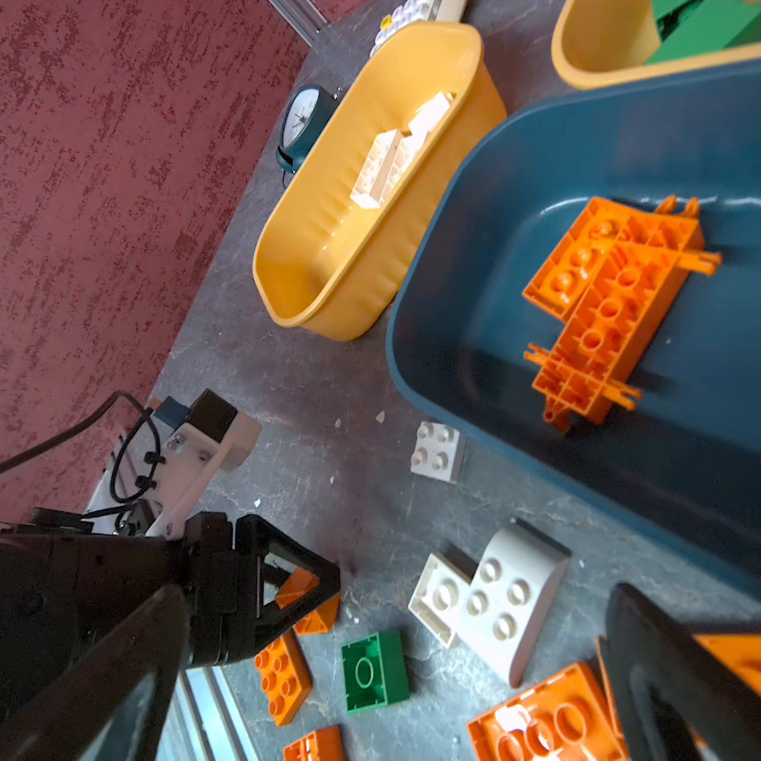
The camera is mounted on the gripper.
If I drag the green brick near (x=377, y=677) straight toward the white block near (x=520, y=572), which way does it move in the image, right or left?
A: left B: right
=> B
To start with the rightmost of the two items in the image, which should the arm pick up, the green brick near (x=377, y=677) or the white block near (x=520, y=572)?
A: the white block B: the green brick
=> A
